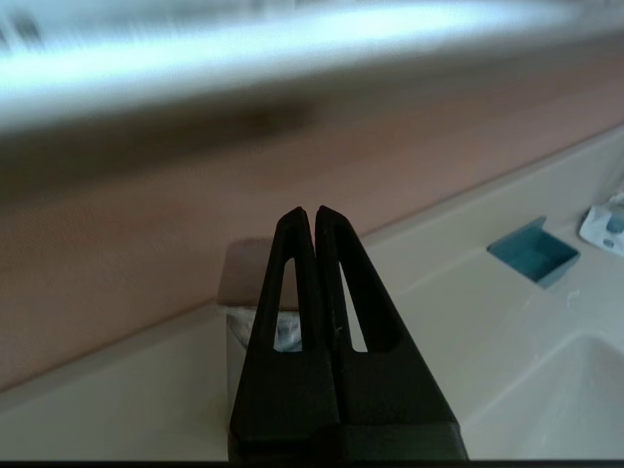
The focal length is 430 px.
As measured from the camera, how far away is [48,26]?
0.413 feet

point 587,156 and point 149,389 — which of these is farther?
point 587,156

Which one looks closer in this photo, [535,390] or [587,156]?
[535,390]

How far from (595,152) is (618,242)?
12.6 centimetres

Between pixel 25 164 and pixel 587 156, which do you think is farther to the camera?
pixel 587 156

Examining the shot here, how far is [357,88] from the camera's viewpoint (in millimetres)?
267

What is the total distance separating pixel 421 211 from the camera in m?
0.379

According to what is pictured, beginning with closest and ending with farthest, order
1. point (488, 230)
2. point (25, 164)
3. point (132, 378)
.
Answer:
point (25, 164), point (132, 378), point (488, 230)

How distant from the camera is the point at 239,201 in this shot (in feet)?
0.848

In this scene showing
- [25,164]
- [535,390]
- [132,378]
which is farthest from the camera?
[535,390]

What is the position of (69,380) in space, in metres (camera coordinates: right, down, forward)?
(-0.141, 0.085, 0.235)

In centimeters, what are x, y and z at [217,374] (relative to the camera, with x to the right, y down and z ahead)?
(-6.9, 10.2, 30.5)

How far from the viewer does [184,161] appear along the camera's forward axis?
222mm

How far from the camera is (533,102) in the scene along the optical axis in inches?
15.43

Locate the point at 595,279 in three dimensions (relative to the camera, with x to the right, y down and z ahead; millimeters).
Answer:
(316, 51, 508)

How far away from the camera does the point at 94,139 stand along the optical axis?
7.44 inches

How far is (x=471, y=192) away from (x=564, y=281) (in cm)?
18.9

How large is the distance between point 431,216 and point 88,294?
27.3 cm

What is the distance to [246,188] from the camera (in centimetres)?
25.6

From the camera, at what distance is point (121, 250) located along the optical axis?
8.89 inches

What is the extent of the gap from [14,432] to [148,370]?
0.079 meters

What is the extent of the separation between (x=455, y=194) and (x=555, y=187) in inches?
6.42

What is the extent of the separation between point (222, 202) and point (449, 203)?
22.2cm
